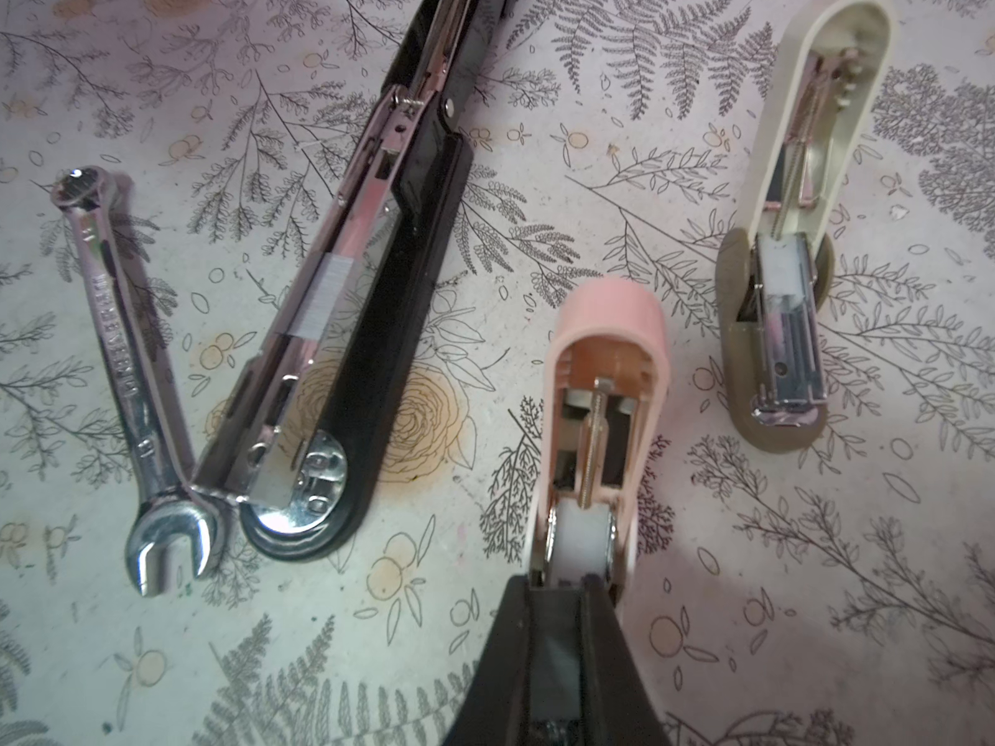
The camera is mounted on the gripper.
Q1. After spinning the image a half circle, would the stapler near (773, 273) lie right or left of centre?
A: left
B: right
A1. A: left

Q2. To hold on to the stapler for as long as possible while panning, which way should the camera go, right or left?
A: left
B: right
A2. B: right

